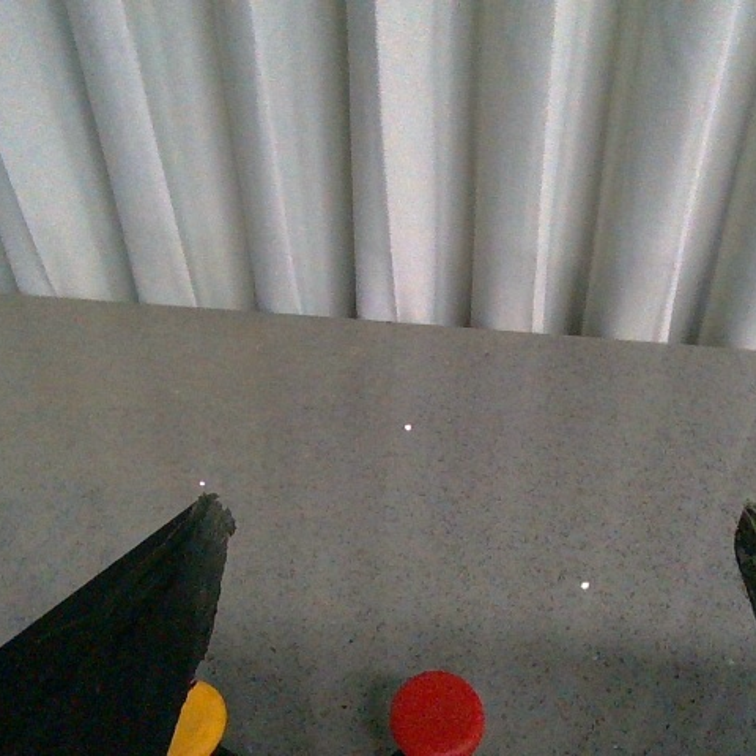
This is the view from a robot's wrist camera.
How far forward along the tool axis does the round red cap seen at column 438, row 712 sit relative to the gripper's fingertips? Approximately 0.073 m.
